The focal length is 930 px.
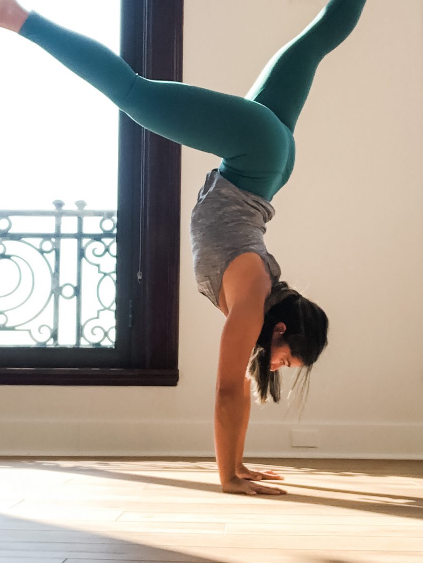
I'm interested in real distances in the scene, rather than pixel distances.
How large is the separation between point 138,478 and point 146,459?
584 mm

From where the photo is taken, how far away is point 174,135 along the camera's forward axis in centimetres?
252

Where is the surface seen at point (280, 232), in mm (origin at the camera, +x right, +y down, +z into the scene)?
(276, -197, 3703)

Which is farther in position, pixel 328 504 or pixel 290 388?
pixel 290 388

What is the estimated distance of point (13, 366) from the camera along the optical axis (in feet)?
12.3

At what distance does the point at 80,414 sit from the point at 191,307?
1.98 ft

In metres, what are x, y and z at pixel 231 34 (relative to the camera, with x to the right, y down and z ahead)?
(0.08, -1.00, 3.76)

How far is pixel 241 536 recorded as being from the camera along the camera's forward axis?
1.82 m

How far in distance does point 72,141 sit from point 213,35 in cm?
73

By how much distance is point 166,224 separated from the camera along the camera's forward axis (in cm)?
373

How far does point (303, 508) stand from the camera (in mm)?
2230

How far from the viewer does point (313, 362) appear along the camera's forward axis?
2658 mm

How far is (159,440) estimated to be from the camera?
3.62m

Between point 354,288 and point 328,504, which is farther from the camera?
point 354,288

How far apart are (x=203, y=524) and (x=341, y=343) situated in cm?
180

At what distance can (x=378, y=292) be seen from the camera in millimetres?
3689

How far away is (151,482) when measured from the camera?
2716mm

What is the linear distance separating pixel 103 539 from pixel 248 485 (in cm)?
80

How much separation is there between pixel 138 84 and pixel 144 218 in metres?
1.33

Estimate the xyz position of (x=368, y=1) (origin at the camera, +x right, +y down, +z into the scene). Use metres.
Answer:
(0.65, -1.15, 3.81)
